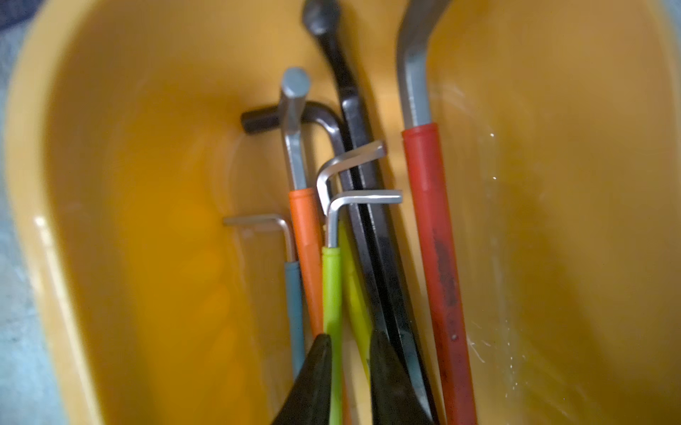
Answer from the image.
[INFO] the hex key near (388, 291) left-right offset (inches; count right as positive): 0.7
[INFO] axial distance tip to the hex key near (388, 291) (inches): 0.5
